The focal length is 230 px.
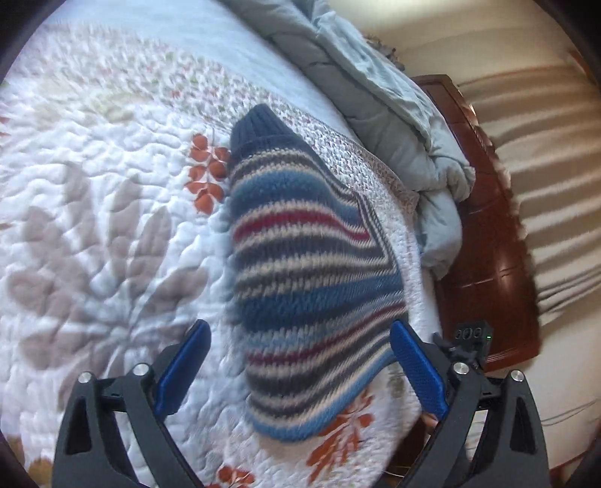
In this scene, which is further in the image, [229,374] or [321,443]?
[321,443]

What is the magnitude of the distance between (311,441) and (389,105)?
722 millimetres

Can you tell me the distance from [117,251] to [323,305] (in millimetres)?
153

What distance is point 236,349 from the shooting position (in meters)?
0.170

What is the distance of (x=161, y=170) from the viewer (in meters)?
0.170

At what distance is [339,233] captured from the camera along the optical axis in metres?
0.196

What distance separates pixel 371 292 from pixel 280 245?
13.4cm

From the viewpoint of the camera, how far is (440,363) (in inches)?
3.05

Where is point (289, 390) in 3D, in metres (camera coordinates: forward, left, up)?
(0.139, 0.008, -0.093)

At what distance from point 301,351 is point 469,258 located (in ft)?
3.479

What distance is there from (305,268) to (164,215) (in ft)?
0.401

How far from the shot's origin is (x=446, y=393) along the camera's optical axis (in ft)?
0.203

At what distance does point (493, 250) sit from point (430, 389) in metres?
1.125

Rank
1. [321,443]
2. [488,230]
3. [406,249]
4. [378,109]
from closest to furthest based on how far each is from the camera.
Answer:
1. [321,443]
2. [378,109]
3. [406,249]
4. [488,230]

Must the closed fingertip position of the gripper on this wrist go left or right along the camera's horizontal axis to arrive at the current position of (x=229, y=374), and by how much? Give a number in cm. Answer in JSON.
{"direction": "left", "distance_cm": 5.5}

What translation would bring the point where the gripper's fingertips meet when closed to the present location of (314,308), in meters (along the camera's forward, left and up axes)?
(0.025, -0.010, -0.001)

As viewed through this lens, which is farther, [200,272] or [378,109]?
[378,109]

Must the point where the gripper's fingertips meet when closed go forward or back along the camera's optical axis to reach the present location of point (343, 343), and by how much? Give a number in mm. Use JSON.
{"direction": "forward", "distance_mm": 51}

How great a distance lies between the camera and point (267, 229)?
158 mm

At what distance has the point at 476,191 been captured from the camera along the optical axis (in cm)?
87.0

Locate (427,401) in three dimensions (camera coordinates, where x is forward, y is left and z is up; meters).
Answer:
(0.069, -0.052, -0.059)

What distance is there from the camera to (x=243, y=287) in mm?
156

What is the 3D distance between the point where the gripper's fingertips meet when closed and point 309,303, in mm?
24

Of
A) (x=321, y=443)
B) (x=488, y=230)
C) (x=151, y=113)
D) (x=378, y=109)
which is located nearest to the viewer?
(x=151, y=113)

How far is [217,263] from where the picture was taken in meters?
0.192

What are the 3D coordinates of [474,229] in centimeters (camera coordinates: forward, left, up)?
(86.0, -82.6, 12.6)
